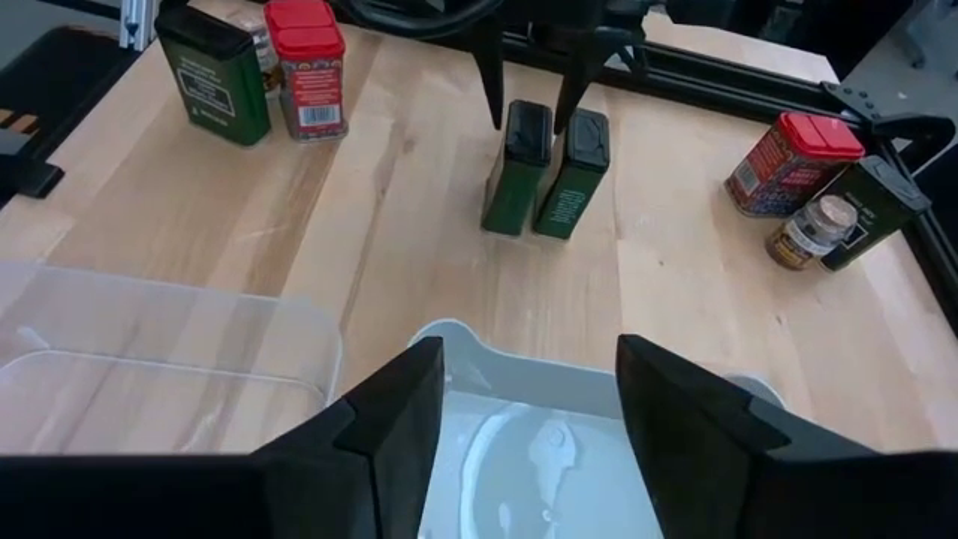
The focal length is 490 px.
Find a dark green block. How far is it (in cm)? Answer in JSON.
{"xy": [524, 159], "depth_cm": 30.9}
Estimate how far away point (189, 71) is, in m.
0.33
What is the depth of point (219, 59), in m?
0.31
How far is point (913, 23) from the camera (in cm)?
303.2
